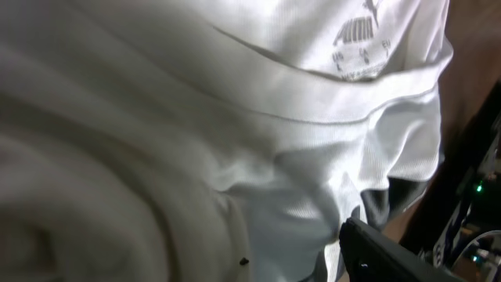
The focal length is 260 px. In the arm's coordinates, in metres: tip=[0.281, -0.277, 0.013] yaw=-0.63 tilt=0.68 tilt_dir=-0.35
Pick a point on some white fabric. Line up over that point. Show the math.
White fabric: pixel (196, 150)
Where the gripper would land: (217, 204)
Offset right in the image ≈ -0.007 m
Offset up in the image ≈ 0.026 m
Image right, in the arm's axes = (cos(yaw), sin(yaw)) = (cos(-0.63), sin(-0.63)) = (0.808, -0.589)
Image up, in the arm's axes = (-sin(yaw), cos(yaw)) = (0.589, 0.808)
Move = offset right × image right + offset up × image up = -0.007 × (0.808, -0.589) + 0.026 × (0.589, 0.808) = (0.010, 0.025) m
Goal = tip + move = (0.281, -0.277) + (0.010, 0.025) = (0.291, -0.252) m
Distance to move = √(0.010² + 0.025²) = 0.027 m
Lined up before the move (within 0.02 m)? 0.027 ≥ 0.02, so no
